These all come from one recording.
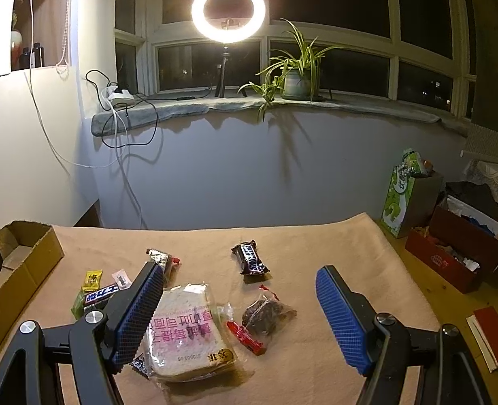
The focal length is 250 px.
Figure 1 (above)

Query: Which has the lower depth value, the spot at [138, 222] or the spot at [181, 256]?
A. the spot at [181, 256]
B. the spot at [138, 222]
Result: A
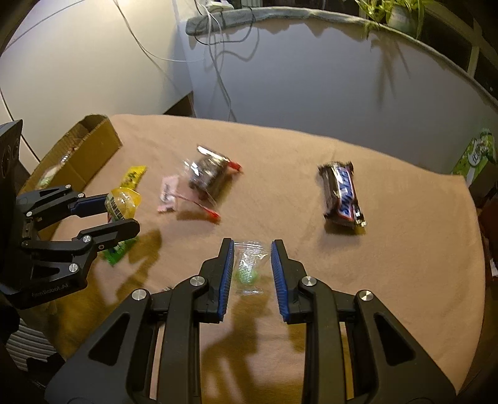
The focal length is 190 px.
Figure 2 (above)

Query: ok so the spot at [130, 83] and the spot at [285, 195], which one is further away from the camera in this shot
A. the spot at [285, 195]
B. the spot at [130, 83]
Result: B
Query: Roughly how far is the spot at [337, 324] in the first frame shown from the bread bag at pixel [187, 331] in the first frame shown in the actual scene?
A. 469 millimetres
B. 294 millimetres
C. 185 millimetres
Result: C
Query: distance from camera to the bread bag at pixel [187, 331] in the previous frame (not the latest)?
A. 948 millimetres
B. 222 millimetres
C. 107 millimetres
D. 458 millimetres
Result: B
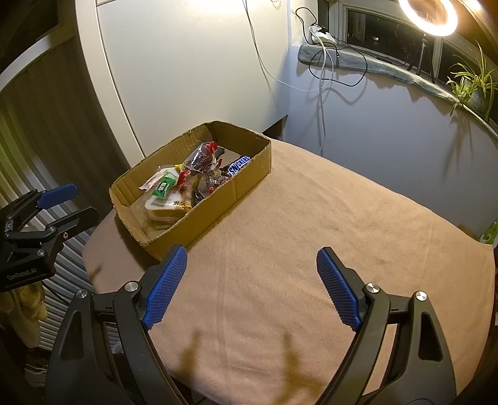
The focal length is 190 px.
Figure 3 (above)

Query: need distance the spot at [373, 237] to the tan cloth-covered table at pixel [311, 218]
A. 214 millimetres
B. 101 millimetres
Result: B
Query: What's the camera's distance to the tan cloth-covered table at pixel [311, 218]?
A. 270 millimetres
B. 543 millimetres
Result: A
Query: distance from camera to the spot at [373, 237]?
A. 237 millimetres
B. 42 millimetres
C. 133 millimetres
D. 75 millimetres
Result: A
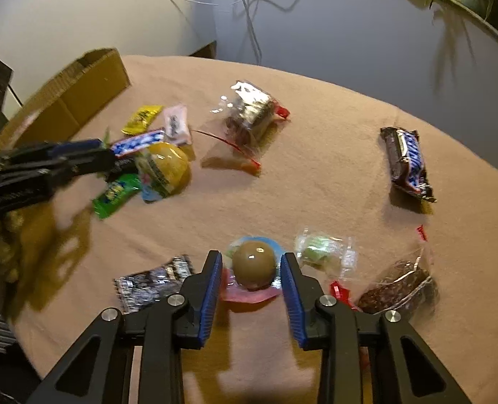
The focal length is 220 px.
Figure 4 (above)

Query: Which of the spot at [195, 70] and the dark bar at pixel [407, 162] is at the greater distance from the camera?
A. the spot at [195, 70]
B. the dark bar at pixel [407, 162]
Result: A
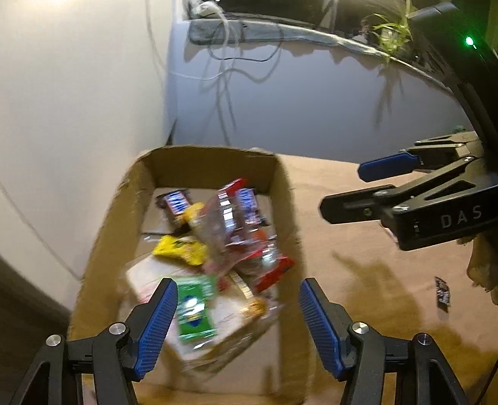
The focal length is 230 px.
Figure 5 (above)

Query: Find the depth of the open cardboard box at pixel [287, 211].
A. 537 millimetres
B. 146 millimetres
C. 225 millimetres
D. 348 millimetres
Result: C
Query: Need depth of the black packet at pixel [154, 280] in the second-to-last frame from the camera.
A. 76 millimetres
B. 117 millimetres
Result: B
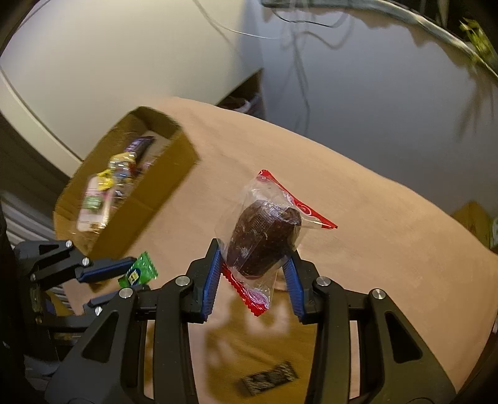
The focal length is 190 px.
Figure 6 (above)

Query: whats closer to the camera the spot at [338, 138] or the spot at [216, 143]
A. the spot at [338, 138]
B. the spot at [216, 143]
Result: B
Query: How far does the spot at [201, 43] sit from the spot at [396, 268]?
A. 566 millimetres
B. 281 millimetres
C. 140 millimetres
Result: A
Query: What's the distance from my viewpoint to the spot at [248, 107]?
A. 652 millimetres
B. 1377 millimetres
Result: A
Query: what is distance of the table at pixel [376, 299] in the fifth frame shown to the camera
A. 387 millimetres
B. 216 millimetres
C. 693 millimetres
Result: B
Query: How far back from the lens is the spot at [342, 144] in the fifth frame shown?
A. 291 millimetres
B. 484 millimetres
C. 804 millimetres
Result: C
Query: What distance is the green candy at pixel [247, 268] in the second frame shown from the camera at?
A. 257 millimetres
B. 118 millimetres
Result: B
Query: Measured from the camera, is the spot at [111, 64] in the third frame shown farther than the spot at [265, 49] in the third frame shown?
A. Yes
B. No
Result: B
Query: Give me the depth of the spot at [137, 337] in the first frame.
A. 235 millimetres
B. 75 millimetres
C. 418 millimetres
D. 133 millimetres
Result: B
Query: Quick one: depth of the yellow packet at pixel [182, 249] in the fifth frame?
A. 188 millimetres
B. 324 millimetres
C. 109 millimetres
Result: A
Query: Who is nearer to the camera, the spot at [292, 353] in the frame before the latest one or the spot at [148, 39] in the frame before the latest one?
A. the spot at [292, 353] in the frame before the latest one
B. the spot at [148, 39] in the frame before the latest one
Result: A
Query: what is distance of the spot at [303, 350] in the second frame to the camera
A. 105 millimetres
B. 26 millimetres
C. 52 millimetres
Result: A
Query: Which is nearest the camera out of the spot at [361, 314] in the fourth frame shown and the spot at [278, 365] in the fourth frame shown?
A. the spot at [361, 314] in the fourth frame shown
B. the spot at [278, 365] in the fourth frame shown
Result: A
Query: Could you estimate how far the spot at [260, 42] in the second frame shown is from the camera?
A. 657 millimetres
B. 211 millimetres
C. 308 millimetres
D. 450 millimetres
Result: D
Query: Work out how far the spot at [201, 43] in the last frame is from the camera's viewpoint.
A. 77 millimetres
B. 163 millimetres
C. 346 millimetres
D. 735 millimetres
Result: C
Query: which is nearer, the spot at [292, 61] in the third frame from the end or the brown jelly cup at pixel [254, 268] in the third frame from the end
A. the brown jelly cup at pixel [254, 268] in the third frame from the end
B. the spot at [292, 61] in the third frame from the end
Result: A
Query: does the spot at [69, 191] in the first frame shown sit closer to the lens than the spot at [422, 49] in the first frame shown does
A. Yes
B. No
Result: A
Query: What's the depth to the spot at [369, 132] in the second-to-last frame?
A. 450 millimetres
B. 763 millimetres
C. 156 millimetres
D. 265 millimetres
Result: B
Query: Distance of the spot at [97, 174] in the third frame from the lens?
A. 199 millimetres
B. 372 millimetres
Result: B
